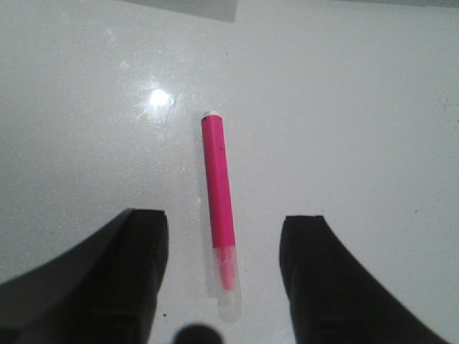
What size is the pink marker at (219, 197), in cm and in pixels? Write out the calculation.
Actual size: about 14.2 cm
Endpoints: (211, 111), (231, 321)
Size in pixels = sqrt((231 - 211)^2 + (321 - 111)^2) = 211 px
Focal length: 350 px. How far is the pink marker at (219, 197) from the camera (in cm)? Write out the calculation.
Depth = focal length * actual size / size in pixels = 350 * 14.2 / 211 = 23.6 cm
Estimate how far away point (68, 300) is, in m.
0.069
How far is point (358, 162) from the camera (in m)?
0.272
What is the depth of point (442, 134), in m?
0.289
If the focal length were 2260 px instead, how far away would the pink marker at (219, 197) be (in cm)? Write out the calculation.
Depth = focal length * actual size / size in pixels = 2260 * 14.2 / 211 = 152.1 cm
